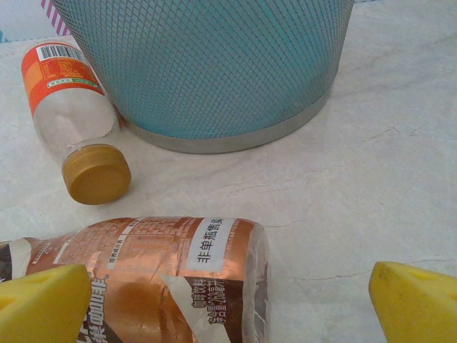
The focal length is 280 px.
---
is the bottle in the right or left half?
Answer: Left.
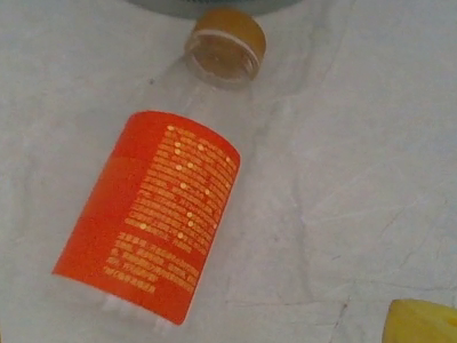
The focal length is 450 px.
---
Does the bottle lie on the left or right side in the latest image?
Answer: Left.
